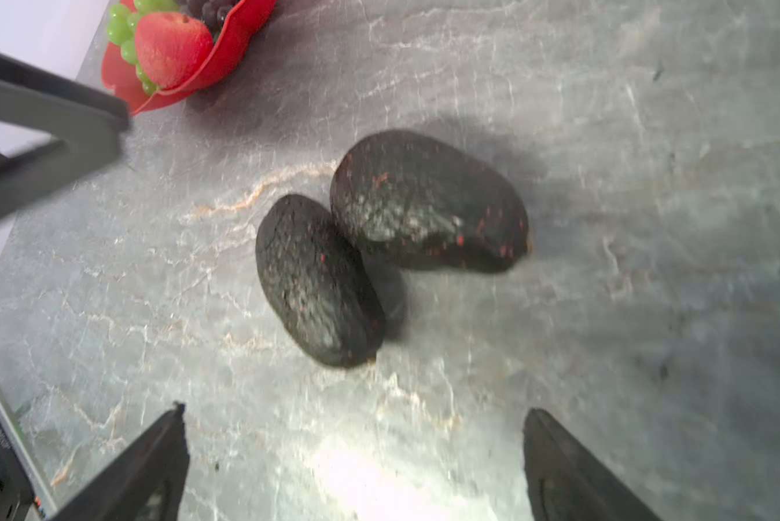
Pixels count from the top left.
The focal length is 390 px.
Query: When the dark bumpy avocado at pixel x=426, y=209 is moved to the small red apple, does it go right or left in the photo?
1) left 2) right
Result: 1
Query: in this photo, which way does the dark bumpy avocado have to slide to end up at the red fruit bowl at pixel x=249, y=15: right or left?
1) right 2) left
Result: 2
Query: With the gripper camera view in mind, would the dark bumpy avocado be narrower than 100 millimetres?
1) Yes 2) No
Result: 1
Query: Would carrying the red fruit bowl at pixel x=249, y=15 to the dark bumpy avocado move it farther from the camera or closer to the camera?
1) closer 2) farther
Result: 1
